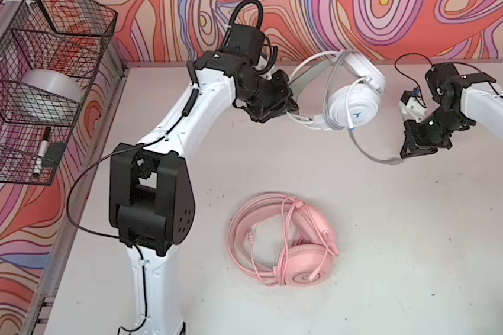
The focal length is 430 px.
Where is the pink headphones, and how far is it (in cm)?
(310, 254), 79.4 cm
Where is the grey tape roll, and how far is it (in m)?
(61, 86), 0.751 m
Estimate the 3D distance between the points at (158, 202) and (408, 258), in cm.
56.4
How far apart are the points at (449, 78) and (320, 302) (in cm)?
48.8
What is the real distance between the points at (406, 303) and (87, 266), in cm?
63.5
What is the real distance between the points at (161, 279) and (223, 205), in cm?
38.1
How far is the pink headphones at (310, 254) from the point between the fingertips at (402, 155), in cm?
32.7
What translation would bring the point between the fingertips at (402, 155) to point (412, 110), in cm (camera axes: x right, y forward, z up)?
1.3, -3.5, 10.3
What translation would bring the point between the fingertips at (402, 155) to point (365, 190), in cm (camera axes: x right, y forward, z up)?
-8.5, -0.4, -7.9
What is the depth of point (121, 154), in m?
0.532
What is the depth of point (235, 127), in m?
1.096
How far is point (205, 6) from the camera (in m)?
1.141
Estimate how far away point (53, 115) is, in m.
0.751
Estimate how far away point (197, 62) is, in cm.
68.3
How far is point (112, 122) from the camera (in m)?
1.110
